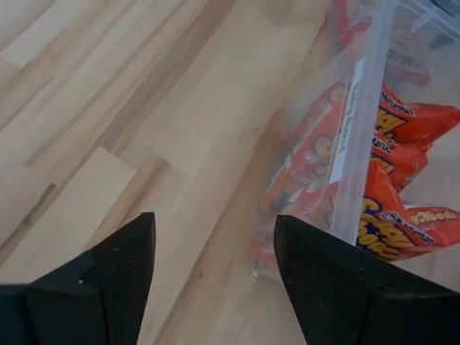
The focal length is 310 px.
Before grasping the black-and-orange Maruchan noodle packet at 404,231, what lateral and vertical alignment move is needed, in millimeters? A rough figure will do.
right 135 mm and down 52 mm
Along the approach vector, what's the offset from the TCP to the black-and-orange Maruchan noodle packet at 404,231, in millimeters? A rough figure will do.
88 mm
